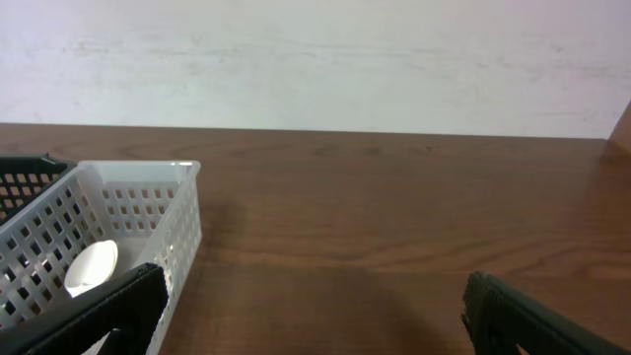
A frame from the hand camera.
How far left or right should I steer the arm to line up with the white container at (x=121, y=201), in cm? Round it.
20 left

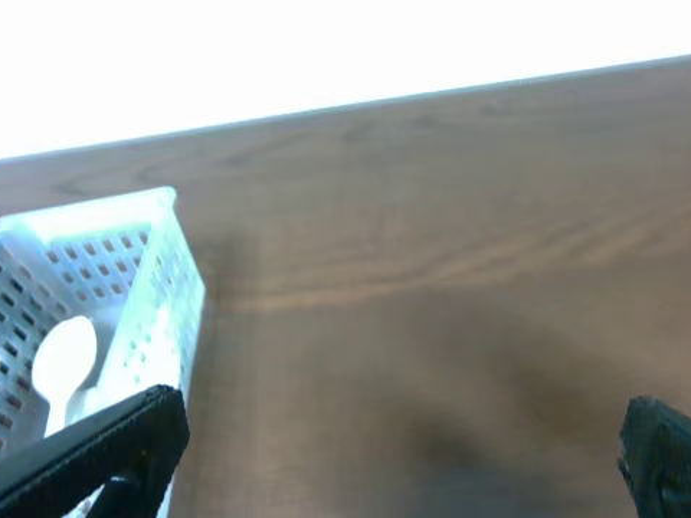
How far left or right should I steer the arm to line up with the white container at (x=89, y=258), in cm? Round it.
23 left

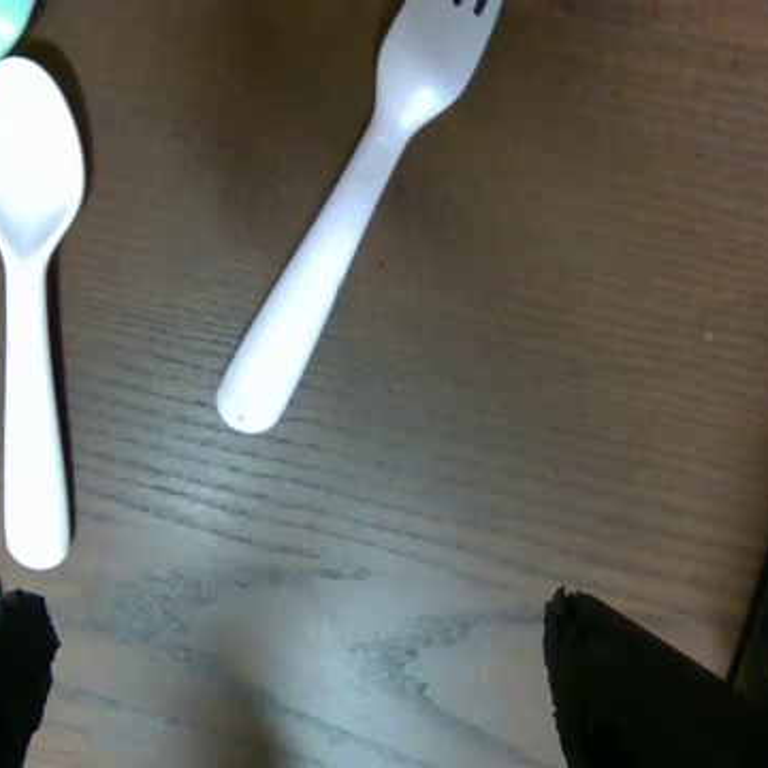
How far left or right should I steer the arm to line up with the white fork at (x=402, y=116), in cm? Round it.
3 right

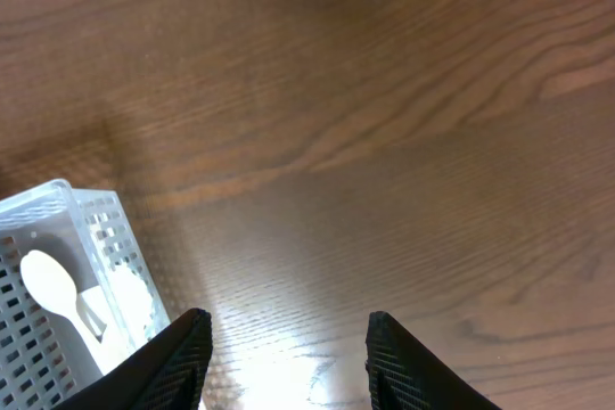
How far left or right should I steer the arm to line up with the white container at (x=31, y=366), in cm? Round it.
22 left

